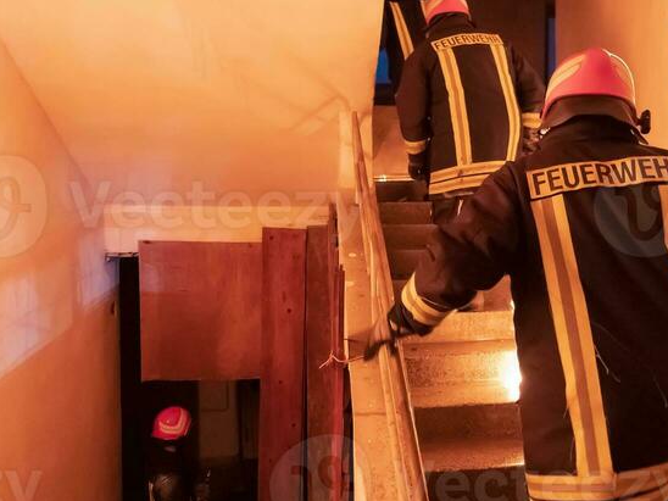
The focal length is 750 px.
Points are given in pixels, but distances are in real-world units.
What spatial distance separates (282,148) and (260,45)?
0.90 metres

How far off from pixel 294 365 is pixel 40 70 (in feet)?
9.37

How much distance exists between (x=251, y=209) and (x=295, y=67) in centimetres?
160

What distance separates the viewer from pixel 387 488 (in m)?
2.23

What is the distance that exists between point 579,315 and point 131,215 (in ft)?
13.8

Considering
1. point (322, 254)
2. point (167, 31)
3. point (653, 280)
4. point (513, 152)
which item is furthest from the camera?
point (322, 254)

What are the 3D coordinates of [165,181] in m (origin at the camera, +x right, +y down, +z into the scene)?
(-1.08, -0.46, 5.05)

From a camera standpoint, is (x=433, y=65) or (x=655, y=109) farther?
(x=655, y=109)

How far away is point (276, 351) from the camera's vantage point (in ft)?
19.0

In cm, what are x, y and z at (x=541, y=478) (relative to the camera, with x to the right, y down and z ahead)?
(47, 50, 162)

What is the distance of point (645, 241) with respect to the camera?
1.58m

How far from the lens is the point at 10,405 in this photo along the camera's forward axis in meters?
3.76

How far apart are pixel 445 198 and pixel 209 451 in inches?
237

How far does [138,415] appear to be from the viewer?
6.92m

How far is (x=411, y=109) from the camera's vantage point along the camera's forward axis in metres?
3.31

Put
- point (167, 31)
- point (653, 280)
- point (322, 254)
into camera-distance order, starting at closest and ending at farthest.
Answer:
point (653, 280), point (167, 31), point (322, 254)

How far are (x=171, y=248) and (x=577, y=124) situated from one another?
14.0 feet

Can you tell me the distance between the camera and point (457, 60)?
323cm

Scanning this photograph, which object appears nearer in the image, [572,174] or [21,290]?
[572,174]

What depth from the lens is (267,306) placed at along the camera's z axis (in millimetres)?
5731

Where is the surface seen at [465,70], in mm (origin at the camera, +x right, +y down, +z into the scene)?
(586, -791, 3211)

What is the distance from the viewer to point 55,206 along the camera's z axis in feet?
14.4
